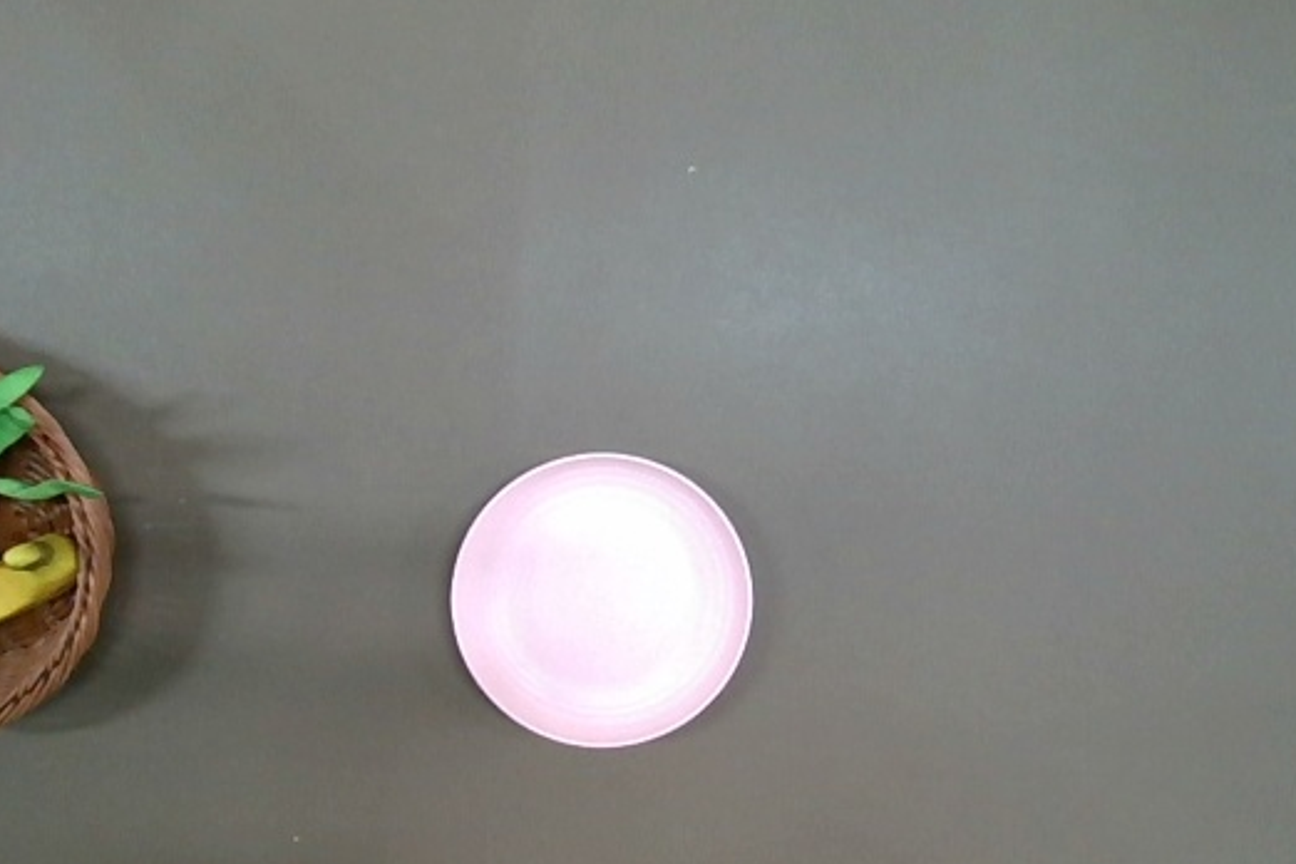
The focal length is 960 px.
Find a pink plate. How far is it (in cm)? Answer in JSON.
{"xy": [602, 597], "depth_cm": 64.5}
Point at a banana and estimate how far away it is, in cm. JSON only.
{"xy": [36, 569], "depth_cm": 57.4}
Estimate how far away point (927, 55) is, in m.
0.611
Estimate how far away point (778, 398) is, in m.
0.639
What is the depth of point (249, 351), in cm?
62.2
